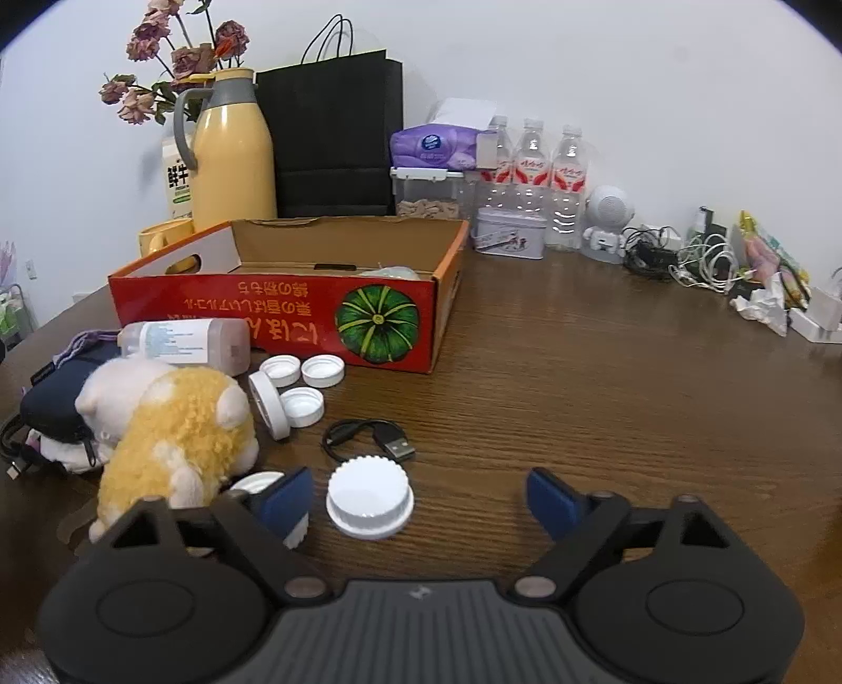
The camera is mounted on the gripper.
> Could you figure out which of the open red cardboard box and the white lid is farther away?
a. the open red cardboard box b. the white lid
a. the open red cardboard box
> How wide must the gripper open to fit around the white lid?
a. 19mm b. 41mm
b. 41mm
